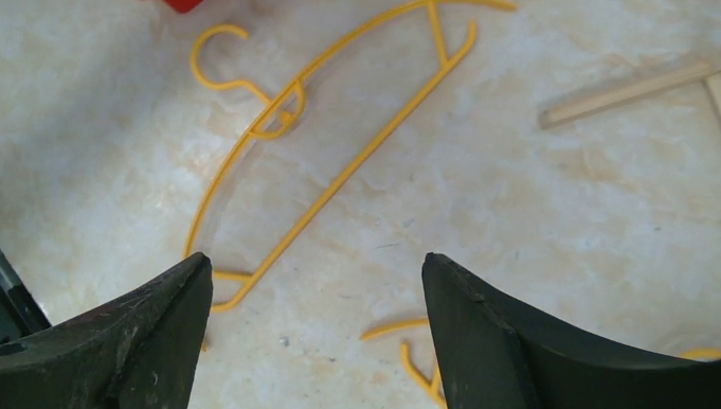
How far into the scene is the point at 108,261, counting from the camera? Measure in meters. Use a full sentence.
Seen from the camera, the point at 108,261 lies at a depth of 0.406 m.

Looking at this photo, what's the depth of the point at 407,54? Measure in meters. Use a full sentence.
The camera is separated from the point at 407,54 by 0.399 m.

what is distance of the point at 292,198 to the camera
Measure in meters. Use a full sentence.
The camera depth at the point at 292,198 is 0.398 m.

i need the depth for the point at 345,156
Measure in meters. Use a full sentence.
The point at 345,156 lies at roughly 0.397 m from the camera.

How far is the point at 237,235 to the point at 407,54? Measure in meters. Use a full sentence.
A straight line from the point at 237,235 to the point at 407,54 would be 0.217 m long.

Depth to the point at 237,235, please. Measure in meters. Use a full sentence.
Along the camera's viewing axis, the point at 237,235 is 0.399 m out.

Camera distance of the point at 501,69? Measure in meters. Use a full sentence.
From the viewpoint of this photo, the point at 501,69 is 0.393 m away.

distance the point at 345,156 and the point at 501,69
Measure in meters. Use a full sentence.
A straight line from the point at 345,156 to the point at 501,69 would be 0.151 m long.

